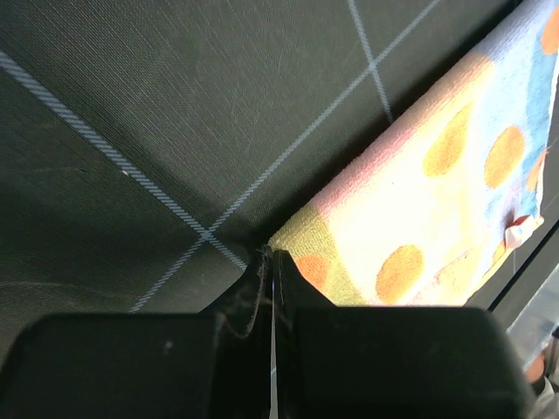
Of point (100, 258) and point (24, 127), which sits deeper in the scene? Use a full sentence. Checking point (100, 258) against point (24, 127), the farther from the camera turns out to be point (100, 258).
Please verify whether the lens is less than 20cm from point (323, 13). Yes
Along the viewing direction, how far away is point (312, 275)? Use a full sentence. By my estimate, point (312, 275) is 17cm from the camera.
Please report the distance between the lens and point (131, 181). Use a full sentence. From the viewpoint of this photo, point (131, 181) is 11cm away.
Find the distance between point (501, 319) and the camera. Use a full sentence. Seen from the camera, point (501, 319) lies at a depth of 49cm.
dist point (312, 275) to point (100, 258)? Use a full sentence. The straight-line distance between point (312, 275) and point (100, 258) is 10cm.
